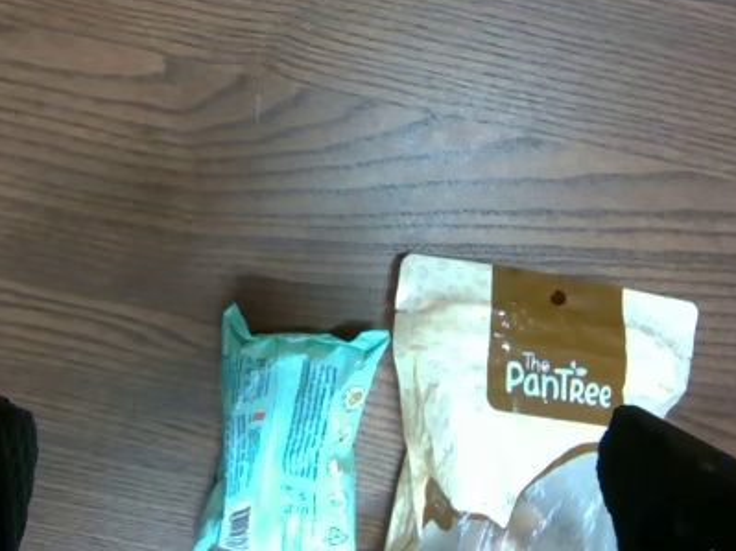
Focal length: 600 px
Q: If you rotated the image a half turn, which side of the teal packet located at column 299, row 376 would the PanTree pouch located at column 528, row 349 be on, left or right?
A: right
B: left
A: B
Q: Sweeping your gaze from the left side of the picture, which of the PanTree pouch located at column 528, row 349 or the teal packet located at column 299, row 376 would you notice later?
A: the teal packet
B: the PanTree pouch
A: B
